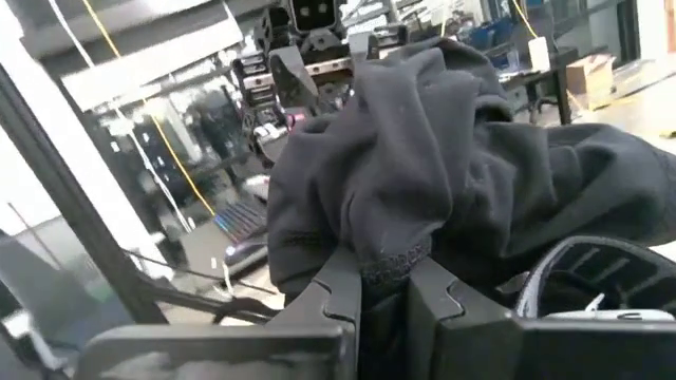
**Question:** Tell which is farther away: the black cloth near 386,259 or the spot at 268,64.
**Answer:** spot at 268,64

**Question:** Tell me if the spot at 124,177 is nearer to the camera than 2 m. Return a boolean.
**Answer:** false

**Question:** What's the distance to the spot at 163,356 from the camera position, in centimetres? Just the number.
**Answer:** 3.5

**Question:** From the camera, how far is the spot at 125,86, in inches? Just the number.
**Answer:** 127.2

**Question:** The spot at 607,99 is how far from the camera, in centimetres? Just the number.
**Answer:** 361.0

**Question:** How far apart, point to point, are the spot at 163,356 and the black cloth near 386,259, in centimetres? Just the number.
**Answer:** 5.6

